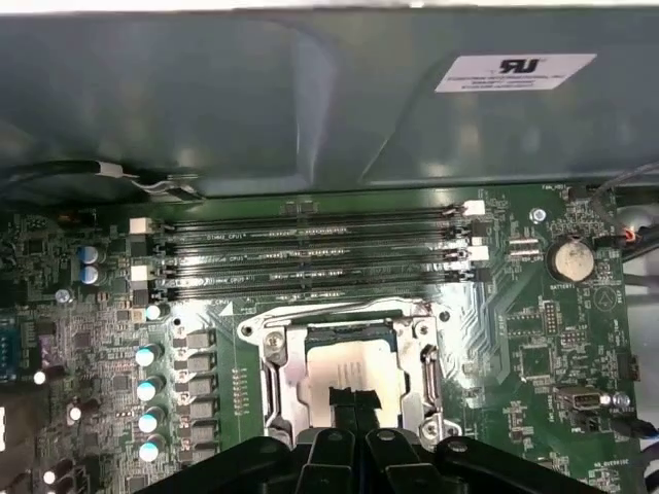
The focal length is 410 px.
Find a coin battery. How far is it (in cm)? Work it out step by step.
Location: (568, 259)
Endpoints: (547, 260), (594, 260)
Apparent span = 594 - 547 = 47 px
True span: about 2.3 cm
Distance from the camera = focal length * true span / apparent span = 410 * 2.3 / 47 = 20.1 cm
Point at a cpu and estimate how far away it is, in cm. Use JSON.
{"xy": [346, 365], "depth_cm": 18.7}
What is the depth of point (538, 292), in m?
0.20
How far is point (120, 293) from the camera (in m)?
0.19
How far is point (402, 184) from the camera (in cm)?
19.7
